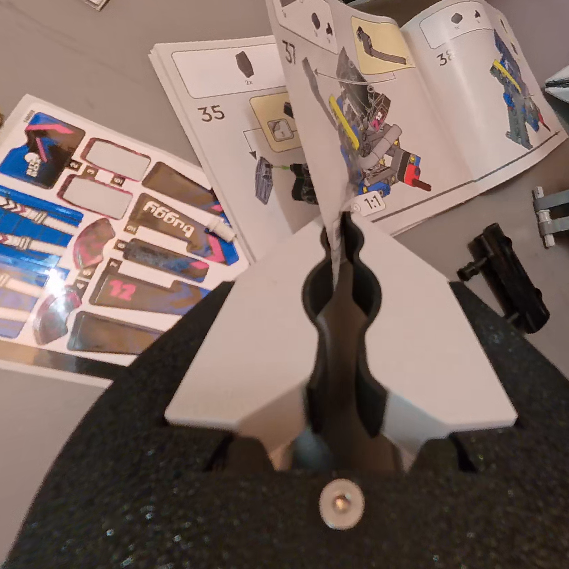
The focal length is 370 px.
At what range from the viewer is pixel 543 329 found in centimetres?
18.5

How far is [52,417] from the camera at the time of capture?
0.116 meters

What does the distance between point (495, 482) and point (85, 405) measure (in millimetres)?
108

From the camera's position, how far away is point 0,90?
0.126 metres

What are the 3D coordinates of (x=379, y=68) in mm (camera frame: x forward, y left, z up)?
(168, -49, 109)

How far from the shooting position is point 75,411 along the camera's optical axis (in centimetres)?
11.7

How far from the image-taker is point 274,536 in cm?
5.1

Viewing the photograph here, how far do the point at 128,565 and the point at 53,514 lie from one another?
17mm

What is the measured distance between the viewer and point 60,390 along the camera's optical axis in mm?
117

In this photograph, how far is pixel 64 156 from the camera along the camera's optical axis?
12.8cm

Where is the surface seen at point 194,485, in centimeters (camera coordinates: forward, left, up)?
(5.8, 1.2, -2.8)

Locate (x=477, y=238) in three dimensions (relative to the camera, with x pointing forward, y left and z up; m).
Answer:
(0.170, -0.099, 0.024)

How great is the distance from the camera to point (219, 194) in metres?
0.141

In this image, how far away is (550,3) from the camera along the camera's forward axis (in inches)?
10.37
